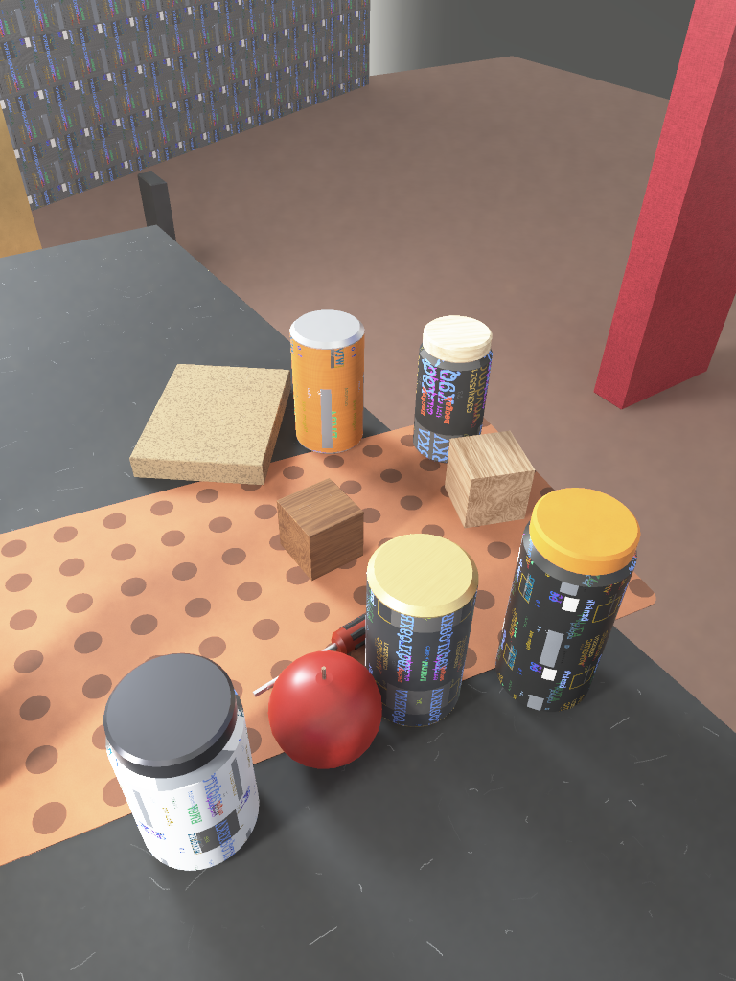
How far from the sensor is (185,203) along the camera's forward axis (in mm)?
3332

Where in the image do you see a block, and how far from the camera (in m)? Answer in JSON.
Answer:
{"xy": [488, 478], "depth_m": 0.598}

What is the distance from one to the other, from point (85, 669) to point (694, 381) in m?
2.185

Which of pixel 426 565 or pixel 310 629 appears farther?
pixel 310 629

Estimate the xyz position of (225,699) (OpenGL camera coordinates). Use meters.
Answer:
(-0.071, -0.104, -0.366)

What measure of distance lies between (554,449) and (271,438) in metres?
1.447

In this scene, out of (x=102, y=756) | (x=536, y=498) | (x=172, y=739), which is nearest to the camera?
(x=172, y=739)

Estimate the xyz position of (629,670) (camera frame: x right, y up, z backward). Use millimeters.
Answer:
(187, -129, -525)

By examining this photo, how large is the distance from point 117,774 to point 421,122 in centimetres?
466.9

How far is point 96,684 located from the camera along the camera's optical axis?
509 mm

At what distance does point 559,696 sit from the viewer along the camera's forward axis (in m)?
0.480

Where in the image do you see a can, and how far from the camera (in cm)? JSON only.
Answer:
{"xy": [419, 626], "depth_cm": 41.3}

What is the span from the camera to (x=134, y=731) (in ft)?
1.154

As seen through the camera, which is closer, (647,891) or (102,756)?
(647,891)

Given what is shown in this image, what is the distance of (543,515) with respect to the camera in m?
0.422

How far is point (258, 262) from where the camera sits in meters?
2.872

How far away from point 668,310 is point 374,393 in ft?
2.779

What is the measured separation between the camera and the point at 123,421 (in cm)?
74.2

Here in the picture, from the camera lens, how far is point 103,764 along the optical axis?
0.465 metres
